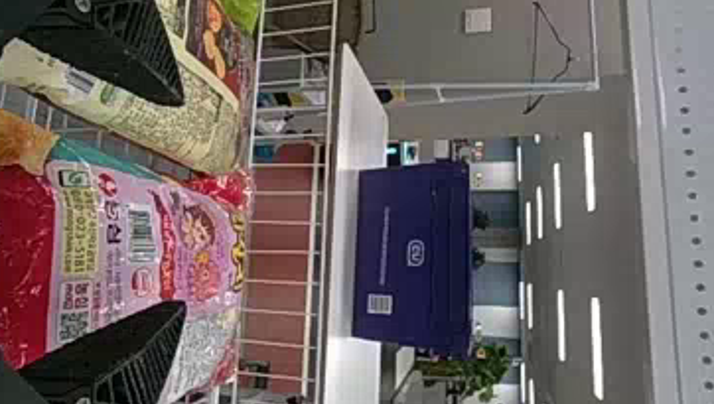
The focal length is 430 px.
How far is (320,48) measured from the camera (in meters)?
1.566

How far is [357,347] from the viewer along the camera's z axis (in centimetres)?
126.9

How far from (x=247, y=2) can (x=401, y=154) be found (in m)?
2.731

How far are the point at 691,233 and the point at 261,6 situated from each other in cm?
39.9

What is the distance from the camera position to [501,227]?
9.623m

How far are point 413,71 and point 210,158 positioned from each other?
1998 mm

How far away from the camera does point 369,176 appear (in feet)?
4.203

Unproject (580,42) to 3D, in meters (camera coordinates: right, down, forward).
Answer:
(1.016, -0.727, 1.949)

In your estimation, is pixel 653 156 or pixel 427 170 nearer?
pixel 653 156

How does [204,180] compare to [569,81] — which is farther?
[569,81]

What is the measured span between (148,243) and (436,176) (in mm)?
1040

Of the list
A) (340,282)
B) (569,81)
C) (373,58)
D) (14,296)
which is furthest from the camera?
(373,58)

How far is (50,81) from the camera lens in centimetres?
18.9

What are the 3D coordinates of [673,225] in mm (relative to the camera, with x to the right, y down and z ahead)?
(227, 17, 309)

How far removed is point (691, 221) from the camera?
1.007 ft

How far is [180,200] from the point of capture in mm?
261

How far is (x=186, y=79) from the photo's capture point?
277 mm

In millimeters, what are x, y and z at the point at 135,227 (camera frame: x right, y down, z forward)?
(-113, 13, 215)

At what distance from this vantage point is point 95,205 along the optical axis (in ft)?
0.637

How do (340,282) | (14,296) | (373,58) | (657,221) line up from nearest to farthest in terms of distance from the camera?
(14,296)
(657,221)
(340,282)
(373,58)

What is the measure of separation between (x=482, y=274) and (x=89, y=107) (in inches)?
390.91

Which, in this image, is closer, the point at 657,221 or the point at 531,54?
the point at 657,221

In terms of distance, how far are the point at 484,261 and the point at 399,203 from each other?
8.904 metres
